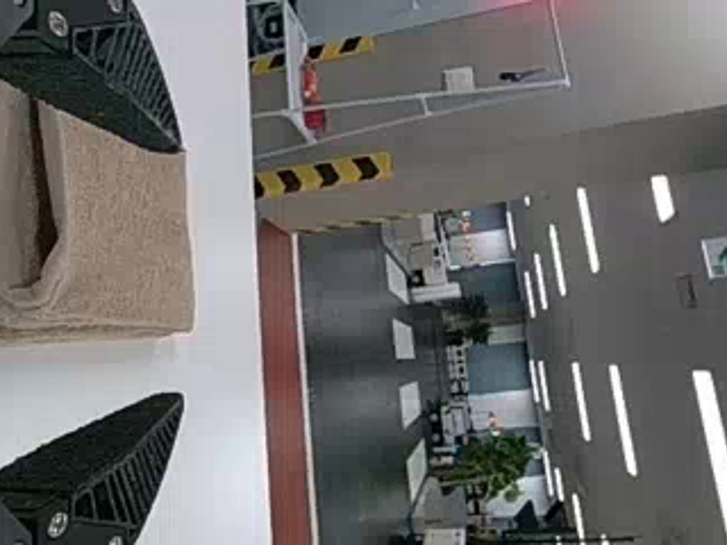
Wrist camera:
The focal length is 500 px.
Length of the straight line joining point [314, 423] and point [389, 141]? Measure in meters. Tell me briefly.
I get 2.00m.
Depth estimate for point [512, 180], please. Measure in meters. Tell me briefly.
Looks like 2.56m.
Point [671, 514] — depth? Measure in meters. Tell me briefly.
That's 4.65m.
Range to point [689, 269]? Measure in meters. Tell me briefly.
That's 3.59m.
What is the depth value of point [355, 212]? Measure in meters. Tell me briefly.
Around 2.82m.
